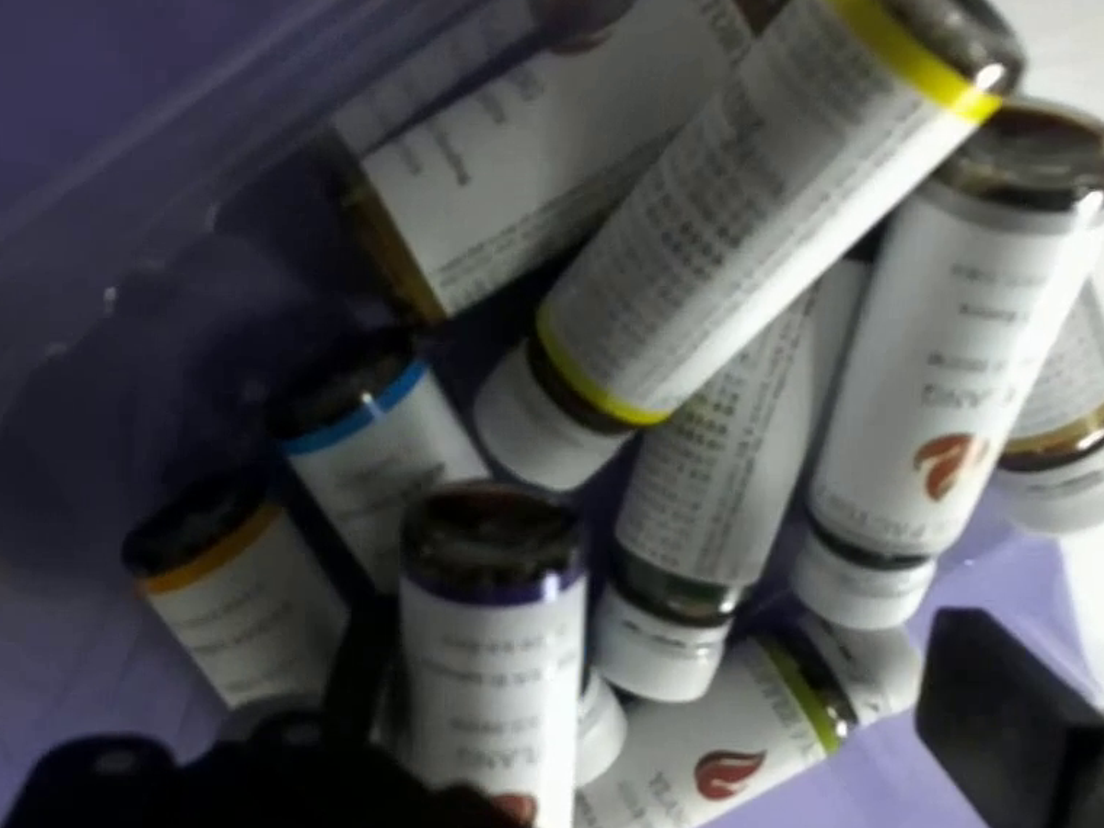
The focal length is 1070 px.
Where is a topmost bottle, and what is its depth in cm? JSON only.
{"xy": [870, 80], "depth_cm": 10.7}
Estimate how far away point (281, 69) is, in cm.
14.8
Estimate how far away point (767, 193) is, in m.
0.117
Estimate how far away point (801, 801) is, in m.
0.208
